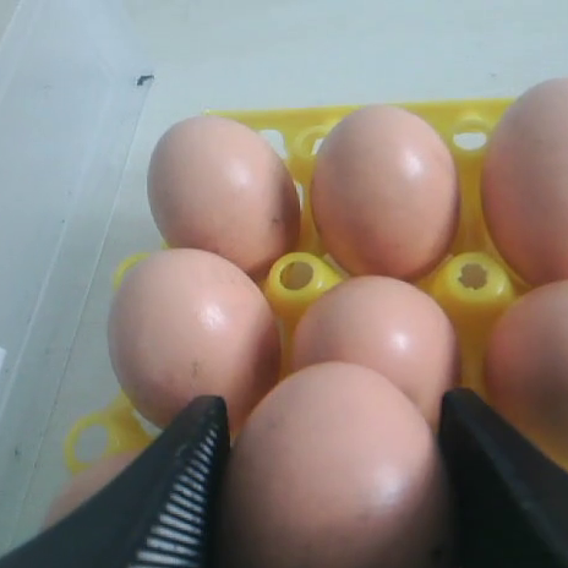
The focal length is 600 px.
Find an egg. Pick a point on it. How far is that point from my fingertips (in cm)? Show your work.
Where the fingertips would meet: at (332, 439), depth ≈ 12.0 cm
Egg: at (333, 496), depth ≈ 8.6 cm
Forward = object depth - fingertip depth = 8.6 - 12.0 = -3.4 cm
Right of the fingertips ≈ 0.0 cm
Down from the fingertips ≈ -0.1 cm
Total distance = √(forward² + right² + down²) = √((-3.4)² + 0.0² + (-0.1)²) = 3.4 cm
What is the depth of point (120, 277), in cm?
18.1
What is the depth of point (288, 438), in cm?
9.3
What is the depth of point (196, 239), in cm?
16.5
